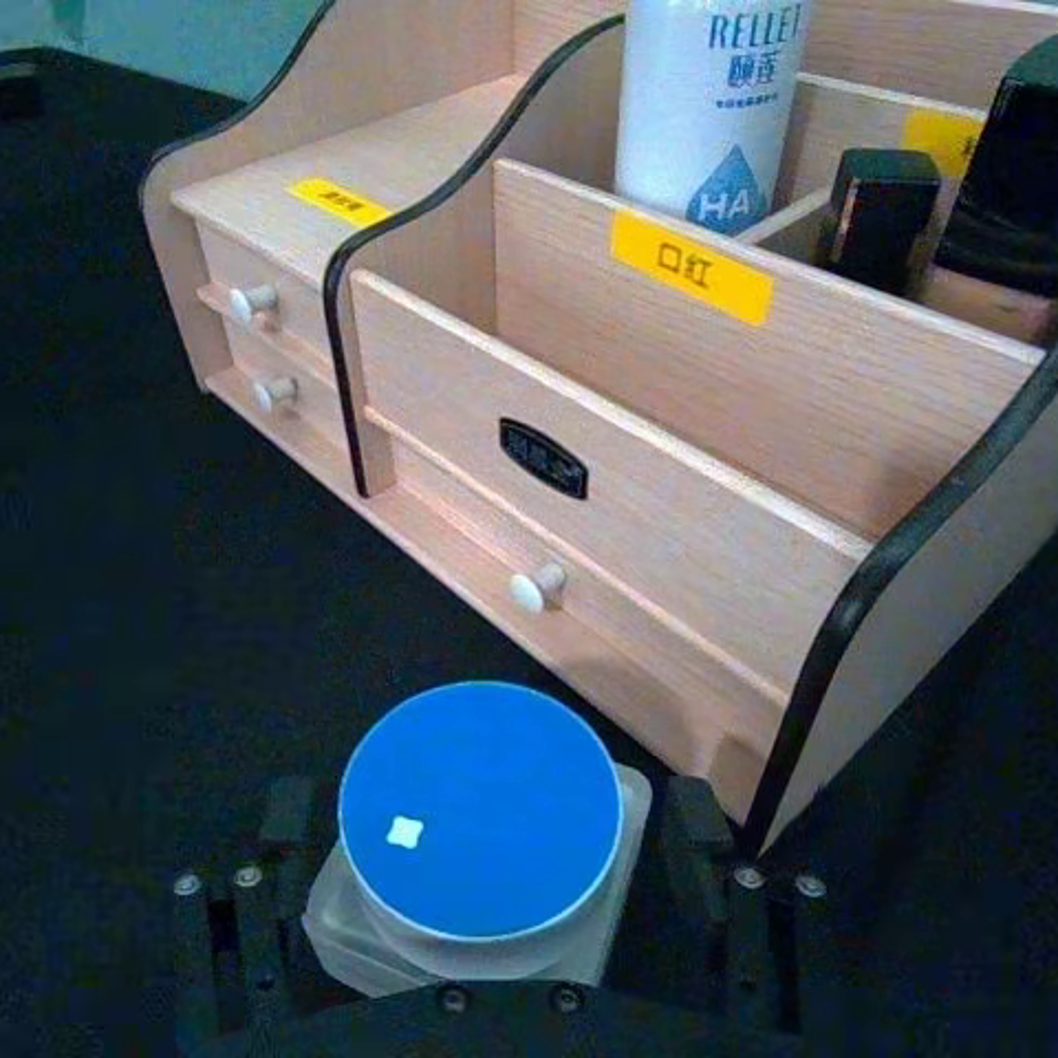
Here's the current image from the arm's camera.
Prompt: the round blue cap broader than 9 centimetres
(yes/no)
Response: No.

